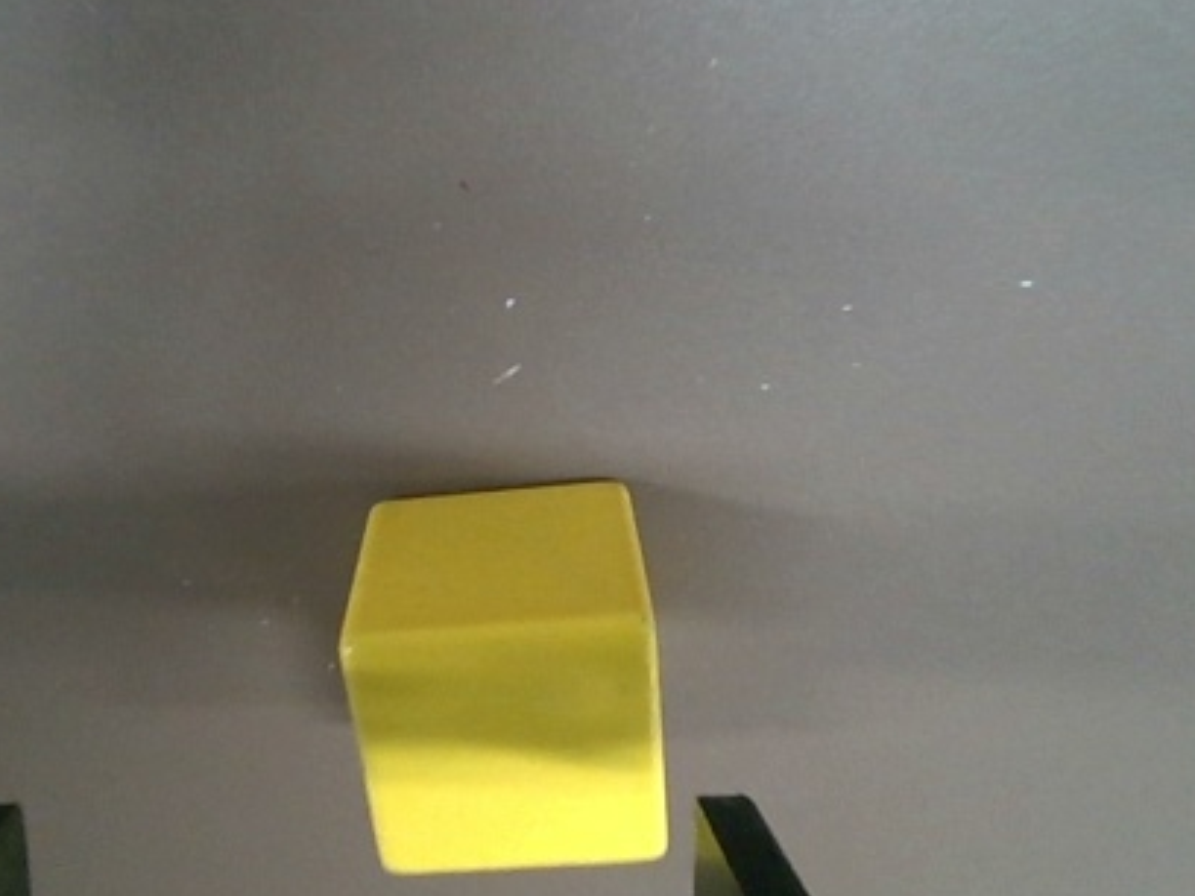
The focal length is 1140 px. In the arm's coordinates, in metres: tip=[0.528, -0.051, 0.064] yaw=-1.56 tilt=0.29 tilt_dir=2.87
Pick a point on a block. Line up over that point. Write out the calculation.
Block: at (499, 642)
Spot straight below the gripper: (378, 740)
Offset right in the picture ~ 0.019 m
Offset up in the picture ~ 0.019 m
Picture right, in the arm's axes = (cos(yaw), sin(yaw)) = (cos(-1.56), sin(-1.56)) = (0.011, -1.000)
Picture up, in the arm's axes = (-sin(yaw), cos(yaw)) = (1.000, 0.011)
Move = offset right * picture right + offset up * picture up = 0.019 * (0.011, -1.000) + 0.019 * (1.000, 0.011) = (0.019, -0.019) m
Target = tip + move = (0.528, -0.051) + (0.019, -0.019) = (0.547, -0.070) m
Distance to move = sqrt(0.019**2 + (-0.019)**2) = 0.027 m
Lined up before the move (within 0.02 m)? 0.027 >= 0.02, so no
